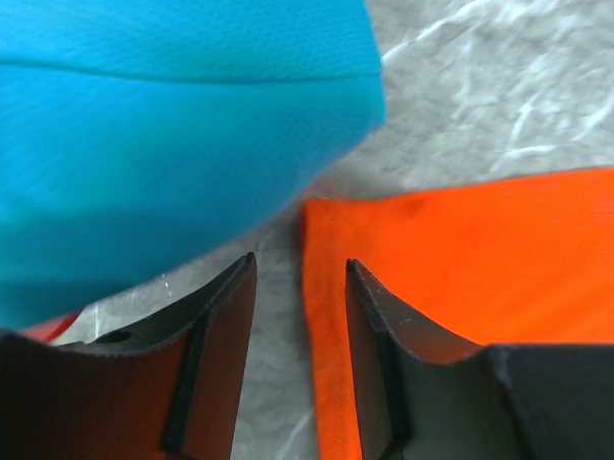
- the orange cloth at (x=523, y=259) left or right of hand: right
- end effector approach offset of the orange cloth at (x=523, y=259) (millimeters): 33
